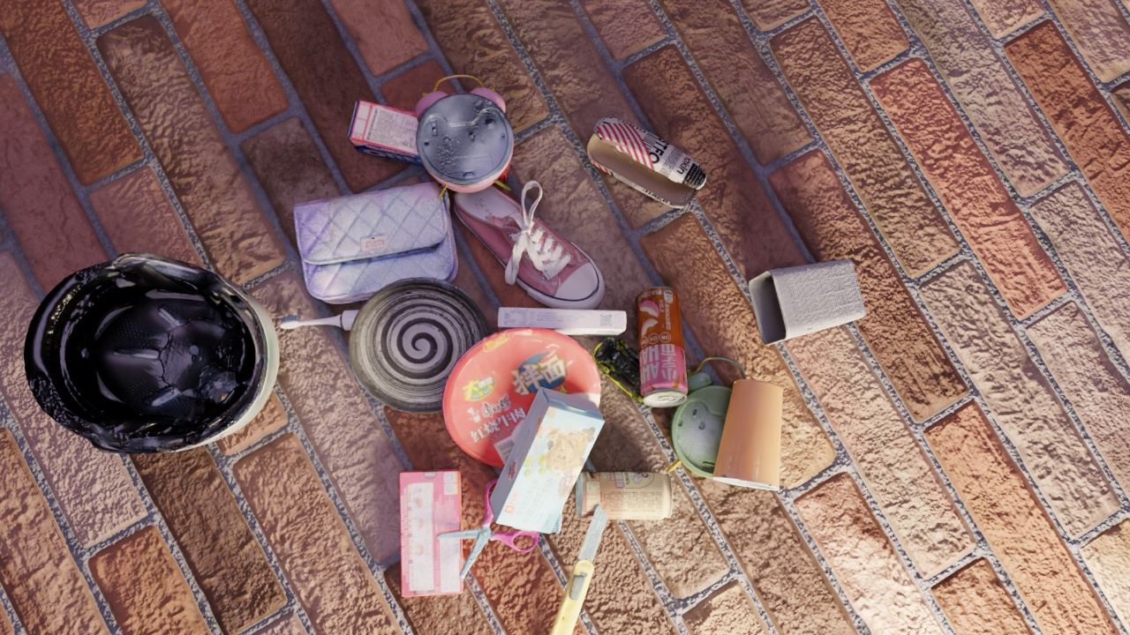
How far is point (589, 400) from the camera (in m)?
1.022
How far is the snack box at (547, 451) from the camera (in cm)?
97.4
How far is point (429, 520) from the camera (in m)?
1.000
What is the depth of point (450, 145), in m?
1.030
